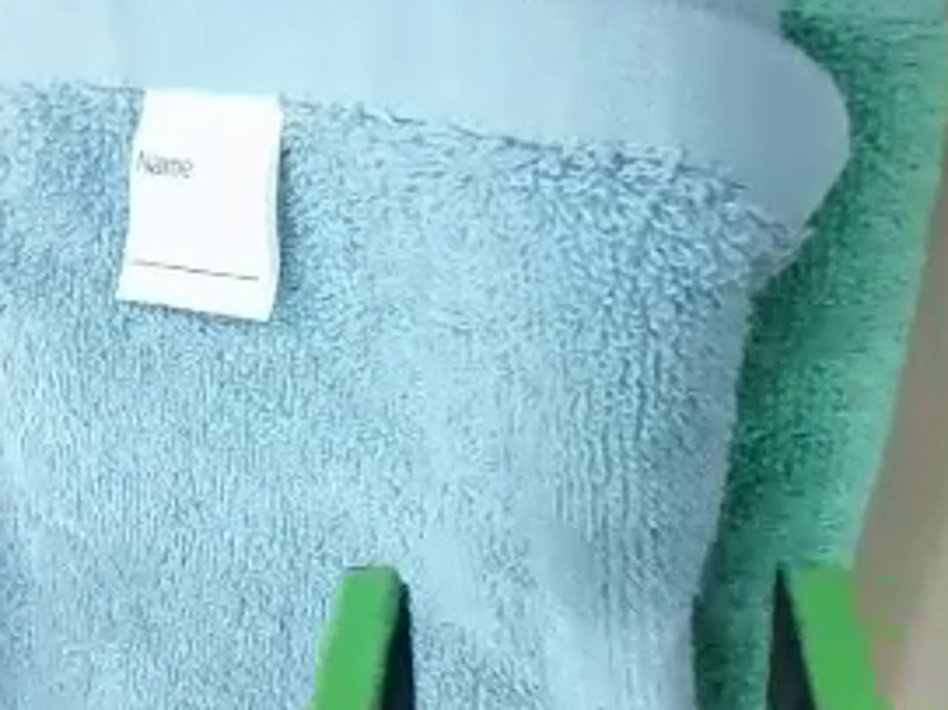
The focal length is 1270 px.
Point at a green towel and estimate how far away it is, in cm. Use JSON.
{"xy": [876, 197], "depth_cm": 18.2}
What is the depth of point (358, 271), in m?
0.18
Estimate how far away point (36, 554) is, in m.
0.21
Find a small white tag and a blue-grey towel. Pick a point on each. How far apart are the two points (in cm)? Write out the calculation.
Small white tag: at (201, 204), depth ~ 18.7 cm
Blue-grey towel: at (330, 480), depth ~ 18.7 cm
Offset in the image plane ~ 4.6 cm
Depth offset = 18.7 - 18.7 = 0.0 cm
Total distance = sqrt(offset in the image plane**2 + depth offset**2) = sqrt(4.6**2 + 0.0**2) = 4.6 cm
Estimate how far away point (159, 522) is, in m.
0.20
